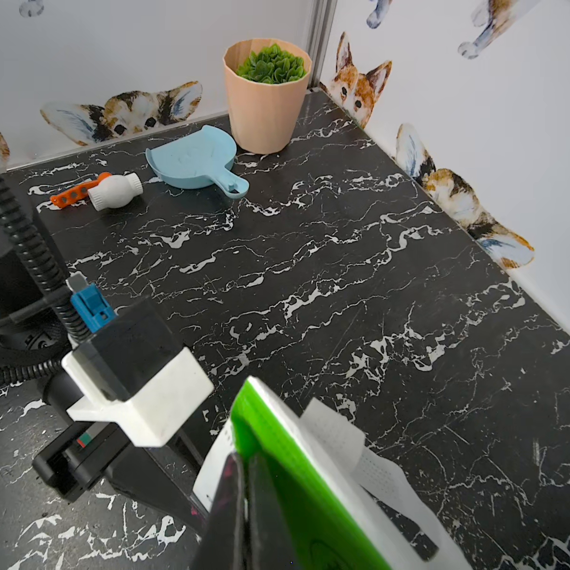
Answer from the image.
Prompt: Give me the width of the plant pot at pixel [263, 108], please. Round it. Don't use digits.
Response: twelve centimetres

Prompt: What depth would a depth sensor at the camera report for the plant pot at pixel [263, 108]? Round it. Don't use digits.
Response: forty-eight centimetres

